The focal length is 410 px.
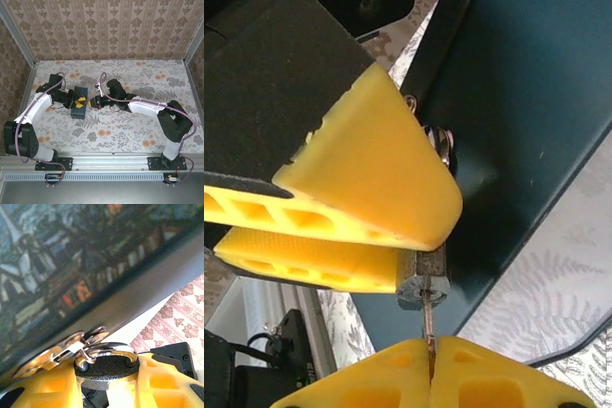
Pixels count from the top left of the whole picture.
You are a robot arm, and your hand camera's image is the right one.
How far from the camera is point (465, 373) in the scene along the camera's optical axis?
0.073 m

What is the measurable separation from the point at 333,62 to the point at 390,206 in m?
0.032

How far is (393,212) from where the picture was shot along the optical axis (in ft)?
0.281

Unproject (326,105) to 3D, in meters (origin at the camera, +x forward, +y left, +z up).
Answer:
(0.081, 0.016, 0.019)

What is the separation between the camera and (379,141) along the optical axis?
8.4 cm

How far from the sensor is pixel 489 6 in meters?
0.116

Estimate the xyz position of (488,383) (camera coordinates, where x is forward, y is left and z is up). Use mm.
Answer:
(71, -14, -31)

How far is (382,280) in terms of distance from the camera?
0.389ft

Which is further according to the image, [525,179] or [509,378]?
[525,179]

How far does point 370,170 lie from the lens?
83 millimetres

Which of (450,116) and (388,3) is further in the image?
(388,3)

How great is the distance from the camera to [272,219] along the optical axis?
3.55 inches

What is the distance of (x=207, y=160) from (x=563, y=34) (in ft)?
0.276

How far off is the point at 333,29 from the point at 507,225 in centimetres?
6.4

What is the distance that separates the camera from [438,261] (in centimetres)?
9.3

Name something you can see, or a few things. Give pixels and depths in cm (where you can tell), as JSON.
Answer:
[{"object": "box", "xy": [589, 85], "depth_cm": 9.2}, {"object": "thin key", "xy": [428, 325]}]

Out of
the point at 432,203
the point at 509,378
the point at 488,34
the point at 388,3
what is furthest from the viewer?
the point at 388,3

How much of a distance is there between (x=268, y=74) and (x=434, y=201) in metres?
0.043
